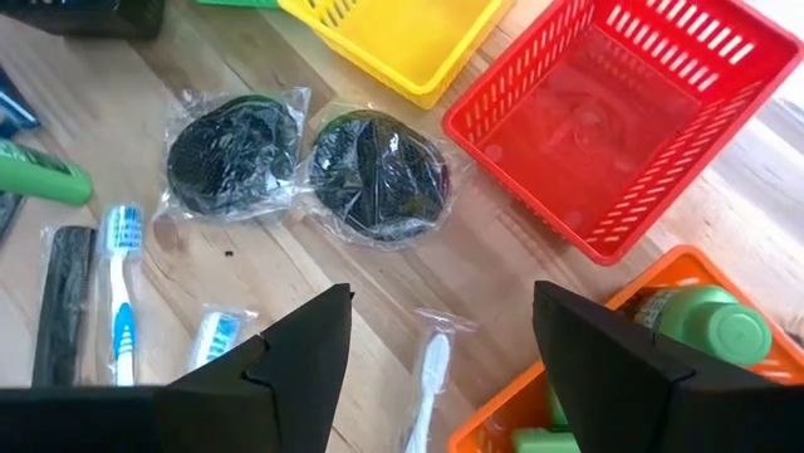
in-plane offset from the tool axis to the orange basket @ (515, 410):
5.0 cm to the right / 12.5 cm down
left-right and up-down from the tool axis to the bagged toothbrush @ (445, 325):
1.1 cm to the right / 8.9 cm down
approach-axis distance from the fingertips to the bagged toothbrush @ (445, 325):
11.9 cm
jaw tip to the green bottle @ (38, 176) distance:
28.6 cm
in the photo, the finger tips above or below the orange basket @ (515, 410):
above
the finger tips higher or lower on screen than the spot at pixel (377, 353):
higher
